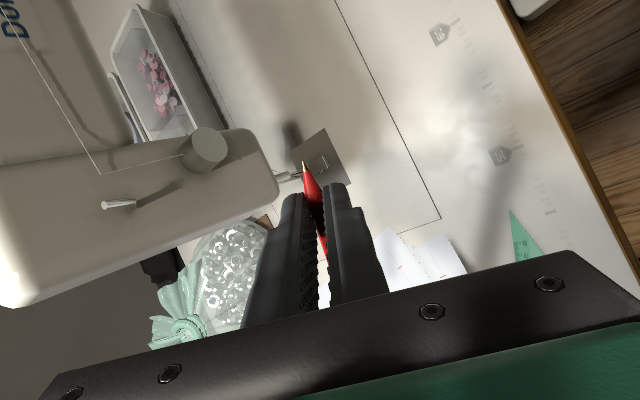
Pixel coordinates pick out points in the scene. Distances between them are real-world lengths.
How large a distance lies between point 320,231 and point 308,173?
0.032 metres

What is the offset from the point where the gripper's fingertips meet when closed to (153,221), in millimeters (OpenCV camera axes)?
(-93, 7, 21)

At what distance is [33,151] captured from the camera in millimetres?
180

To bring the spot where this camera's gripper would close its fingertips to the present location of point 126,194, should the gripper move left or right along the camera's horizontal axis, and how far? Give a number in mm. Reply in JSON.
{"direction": "left", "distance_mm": 106}

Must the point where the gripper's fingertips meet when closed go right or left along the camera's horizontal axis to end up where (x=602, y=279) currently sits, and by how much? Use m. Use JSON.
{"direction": "right", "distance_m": 0.048}

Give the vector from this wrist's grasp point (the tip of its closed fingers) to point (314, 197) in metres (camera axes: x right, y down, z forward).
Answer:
(-0.002, -0.006, -0.011)

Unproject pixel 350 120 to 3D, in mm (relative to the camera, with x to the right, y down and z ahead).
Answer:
(28, -73, 337)

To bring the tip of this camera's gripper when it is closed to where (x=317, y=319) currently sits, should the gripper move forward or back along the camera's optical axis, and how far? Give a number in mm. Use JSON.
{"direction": "back", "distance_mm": 113}

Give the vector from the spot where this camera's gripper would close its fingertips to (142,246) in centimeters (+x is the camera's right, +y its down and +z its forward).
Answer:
(-9.8, 2.1, 1.7)

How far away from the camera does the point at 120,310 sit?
105.4 centimetres

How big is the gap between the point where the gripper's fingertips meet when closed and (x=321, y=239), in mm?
15

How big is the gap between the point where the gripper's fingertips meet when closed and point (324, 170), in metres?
0.187

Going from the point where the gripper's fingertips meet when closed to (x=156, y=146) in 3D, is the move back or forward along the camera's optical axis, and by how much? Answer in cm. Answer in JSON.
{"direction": "forward", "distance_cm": 4.0}

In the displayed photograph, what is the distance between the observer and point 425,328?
2.47 inches

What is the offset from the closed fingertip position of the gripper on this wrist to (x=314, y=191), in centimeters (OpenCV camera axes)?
(-0.2, -0.9, -1.2)

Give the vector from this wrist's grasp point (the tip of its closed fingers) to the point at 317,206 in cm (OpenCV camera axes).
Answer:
(-0.1, -0.2, -0.9)

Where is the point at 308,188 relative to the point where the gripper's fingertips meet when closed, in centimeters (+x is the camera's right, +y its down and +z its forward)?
(-0.5, -1.0, -1.3)

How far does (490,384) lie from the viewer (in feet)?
0.162
